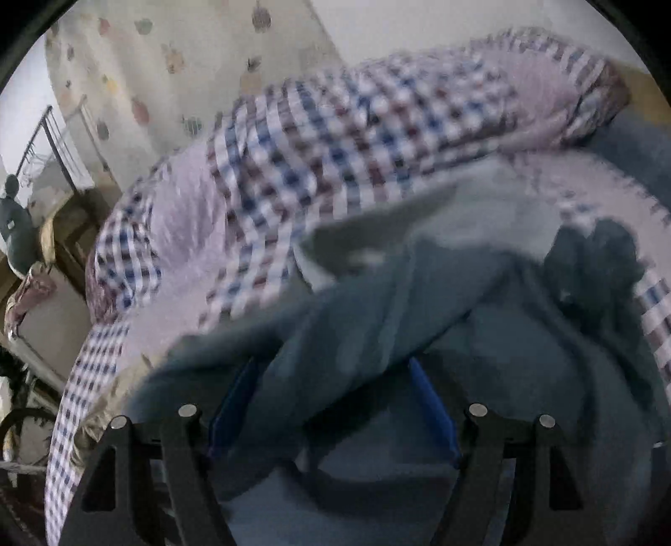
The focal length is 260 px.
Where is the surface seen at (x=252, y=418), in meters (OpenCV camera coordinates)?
(-0.032, 0.051, 0.093)

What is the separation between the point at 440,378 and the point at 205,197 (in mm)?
524

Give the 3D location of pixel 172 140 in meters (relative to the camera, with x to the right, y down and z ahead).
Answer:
(-0.662, -0.628, 0.792)

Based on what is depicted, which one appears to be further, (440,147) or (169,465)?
(440,147)

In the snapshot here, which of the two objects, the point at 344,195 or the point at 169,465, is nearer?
the point at 169,465

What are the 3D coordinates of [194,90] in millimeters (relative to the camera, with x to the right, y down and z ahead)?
(-529, -779, 665)

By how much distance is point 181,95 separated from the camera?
66.8cm

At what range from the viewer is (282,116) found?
1.351 feet

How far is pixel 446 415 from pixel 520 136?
0.585m

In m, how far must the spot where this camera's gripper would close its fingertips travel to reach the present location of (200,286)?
0.381

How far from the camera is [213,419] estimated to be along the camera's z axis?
6.7 centimetres

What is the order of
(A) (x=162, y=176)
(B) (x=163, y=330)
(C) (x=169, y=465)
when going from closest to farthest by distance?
(C) (x=169, y=465), (B) (x=163, y=330), (A) (x=162, y=176)

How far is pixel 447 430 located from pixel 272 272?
339 millimetres

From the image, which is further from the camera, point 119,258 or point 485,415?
point 119,258

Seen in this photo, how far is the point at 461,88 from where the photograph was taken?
0.338m

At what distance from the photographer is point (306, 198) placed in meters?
0.466

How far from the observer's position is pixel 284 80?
69.6cm

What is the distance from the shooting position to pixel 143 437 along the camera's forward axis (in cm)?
5.5

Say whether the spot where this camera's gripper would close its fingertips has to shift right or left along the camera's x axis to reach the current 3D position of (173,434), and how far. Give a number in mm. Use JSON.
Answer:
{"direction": "left", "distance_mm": 44}

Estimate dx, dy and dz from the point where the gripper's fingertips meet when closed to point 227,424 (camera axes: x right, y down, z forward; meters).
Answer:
(-0.034, 0.009, -0.057)

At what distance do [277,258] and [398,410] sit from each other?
0.330m

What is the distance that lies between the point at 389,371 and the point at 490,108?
0.520m

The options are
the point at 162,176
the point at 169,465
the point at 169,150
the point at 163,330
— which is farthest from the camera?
the point at 169,150

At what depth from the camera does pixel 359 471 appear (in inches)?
3.44

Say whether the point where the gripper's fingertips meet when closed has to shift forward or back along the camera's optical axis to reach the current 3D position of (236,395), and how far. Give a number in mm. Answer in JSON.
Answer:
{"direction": "back", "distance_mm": 45}

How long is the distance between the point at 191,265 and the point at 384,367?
19.99 inches

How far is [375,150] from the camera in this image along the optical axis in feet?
1.357
